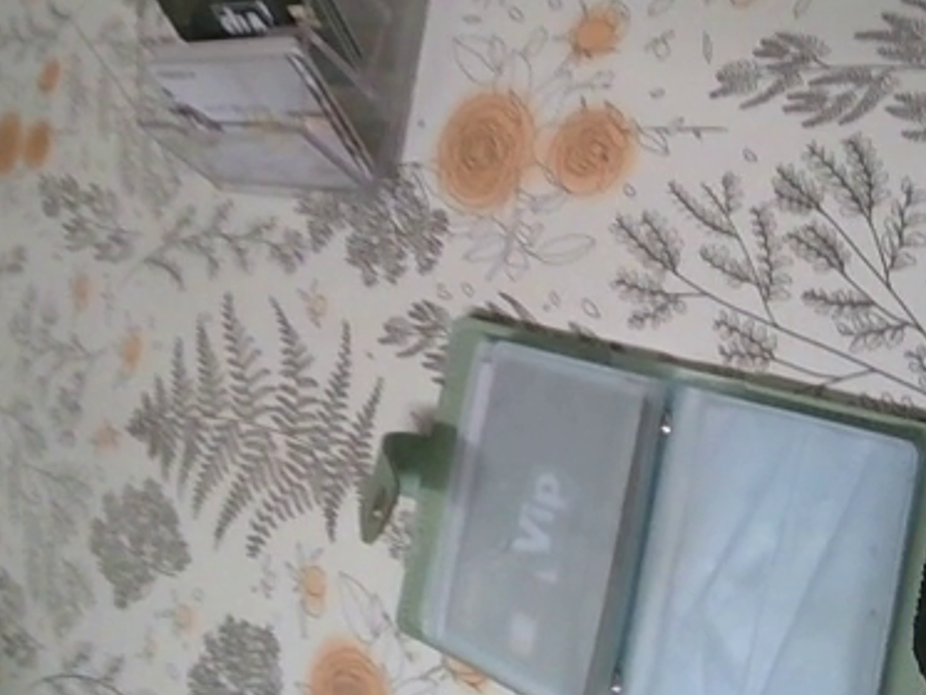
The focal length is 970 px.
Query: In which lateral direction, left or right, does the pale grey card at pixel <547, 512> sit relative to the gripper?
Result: From what I can see, right.
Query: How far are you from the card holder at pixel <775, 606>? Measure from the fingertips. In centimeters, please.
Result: Distance is 17.3 centimeters.
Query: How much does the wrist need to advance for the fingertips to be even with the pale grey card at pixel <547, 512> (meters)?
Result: About 0.149 meters, forward only.
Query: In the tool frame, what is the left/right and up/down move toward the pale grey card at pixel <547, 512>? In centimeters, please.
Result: Go 3.3 centimeters to the right and 12.0 centimeters down.
